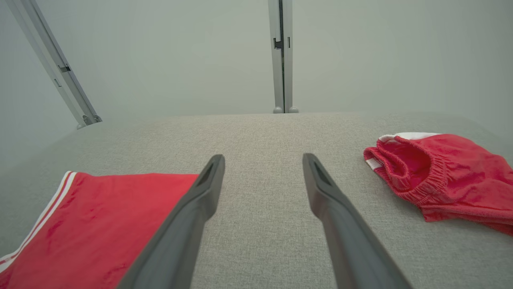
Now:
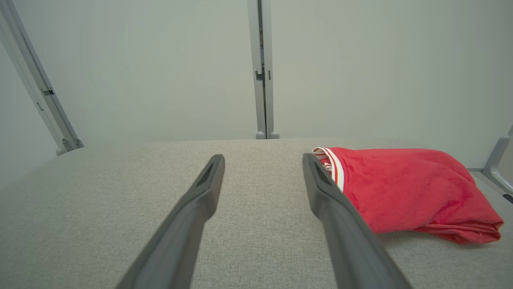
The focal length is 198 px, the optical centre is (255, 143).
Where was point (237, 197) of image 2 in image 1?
[250, 174]
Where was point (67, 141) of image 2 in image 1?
[87, 118]
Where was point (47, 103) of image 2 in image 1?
[64, 79]
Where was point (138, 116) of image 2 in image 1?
[152, 91]
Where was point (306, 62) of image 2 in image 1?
[332, 25]
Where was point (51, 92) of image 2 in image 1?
[68, 68]
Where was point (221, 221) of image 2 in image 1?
[232, 201]
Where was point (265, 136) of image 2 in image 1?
[283, 112]
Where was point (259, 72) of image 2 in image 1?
[277, 39]
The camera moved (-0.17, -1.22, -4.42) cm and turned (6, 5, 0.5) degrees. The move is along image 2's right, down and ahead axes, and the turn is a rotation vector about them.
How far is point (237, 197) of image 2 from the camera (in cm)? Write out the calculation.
Match in image 1: (250, 174)
Lens distortion: small
With the camera's turn undone = (250, 174) rotated by (-6, -5, -0.5) degrees = (233, 196)
Parallax in x = 233 - 237 = -4 px, too small to triangulate
Estimated depth ≈ 33.9 cm
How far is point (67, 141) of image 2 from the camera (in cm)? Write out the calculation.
Match in image 1: (87, 118)
Lens distortion: too large to triangulate
Estimated depth ≈ 98.8 cm
